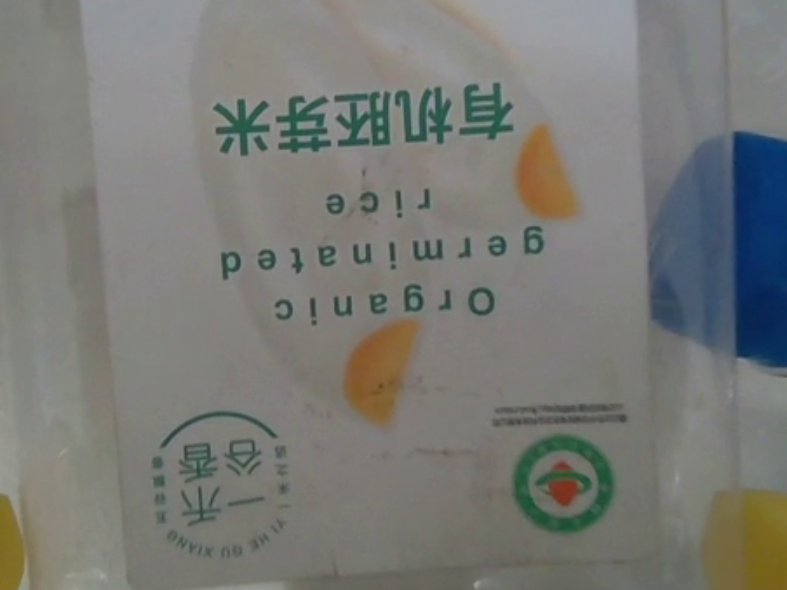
Question: What sideways direction in this view does the blue cap seen at <777, 251> need to be moved for it to be in line with the gripper?
Answer: left

Question: which direction does the blue cap seen at <777, 251> need to be dragged to reach the white rice-drink label seen at <366, 199>, right or left?
Answer: left

